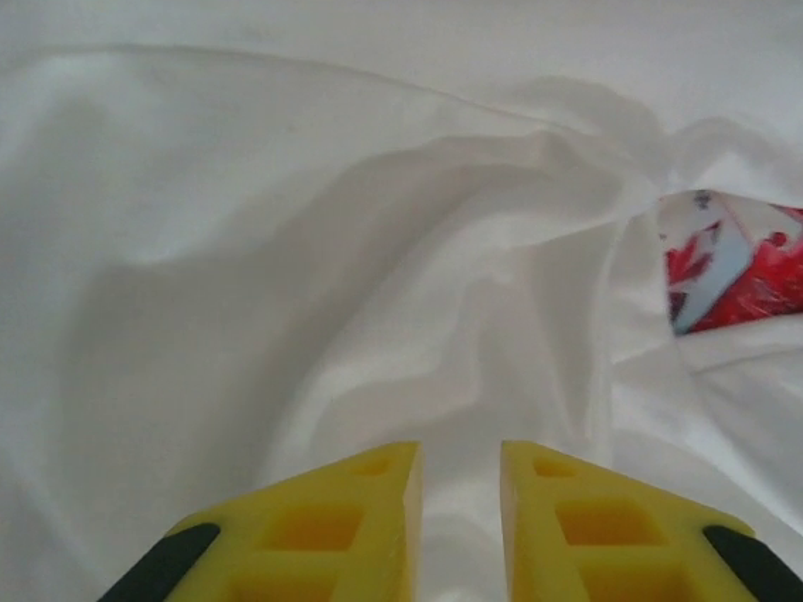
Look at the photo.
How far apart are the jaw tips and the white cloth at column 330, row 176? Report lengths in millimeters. 86
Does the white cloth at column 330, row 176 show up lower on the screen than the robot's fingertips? no
